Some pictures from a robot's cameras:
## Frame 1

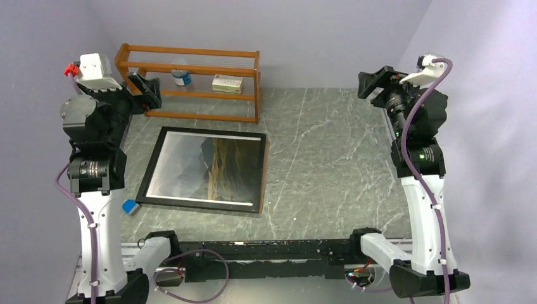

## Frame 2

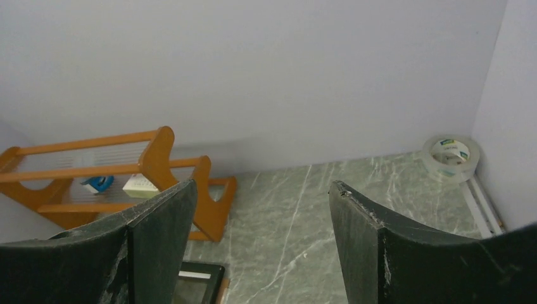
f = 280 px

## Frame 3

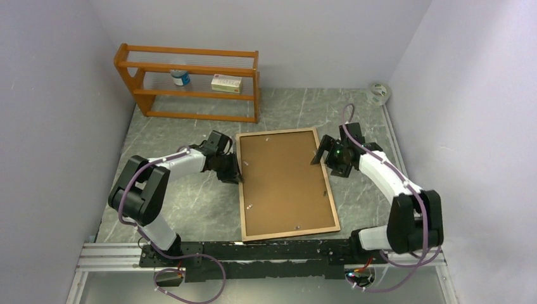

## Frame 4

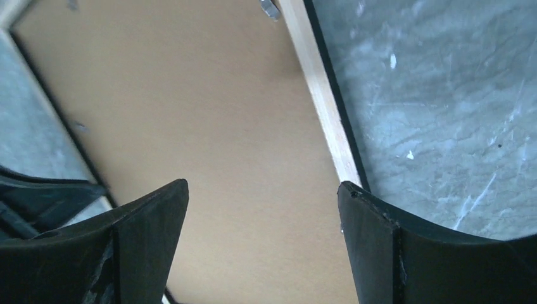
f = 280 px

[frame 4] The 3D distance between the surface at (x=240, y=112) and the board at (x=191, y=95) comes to 54 millimetres.
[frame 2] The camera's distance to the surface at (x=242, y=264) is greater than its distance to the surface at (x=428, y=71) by 83 millimetres.
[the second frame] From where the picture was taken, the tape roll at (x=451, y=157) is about 624 millimetres away.
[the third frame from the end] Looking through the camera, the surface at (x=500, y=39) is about 467 millimetres away.
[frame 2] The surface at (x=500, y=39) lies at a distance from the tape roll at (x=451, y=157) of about 260 millimetres.
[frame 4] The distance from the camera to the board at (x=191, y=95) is 255 millimetres.
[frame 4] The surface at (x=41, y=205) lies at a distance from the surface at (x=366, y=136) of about 353 millimetres.
